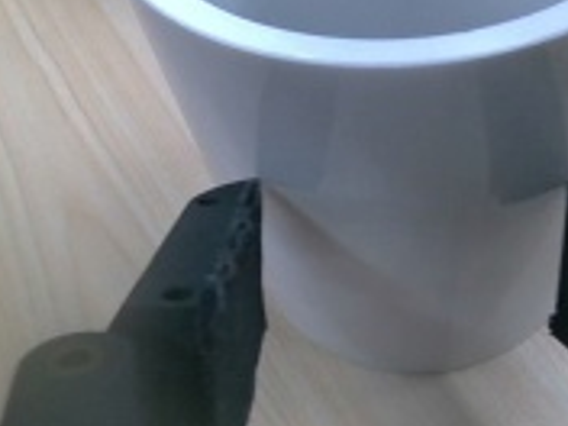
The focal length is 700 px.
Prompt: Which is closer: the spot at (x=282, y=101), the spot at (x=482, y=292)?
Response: spot at (x=282, y=101)

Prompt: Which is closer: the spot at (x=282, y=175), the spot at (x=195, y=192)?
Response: spot at (x=282, y=175)

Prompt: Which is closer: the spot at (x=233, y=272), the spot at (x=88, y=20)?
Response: spot at (x=233, y=272)

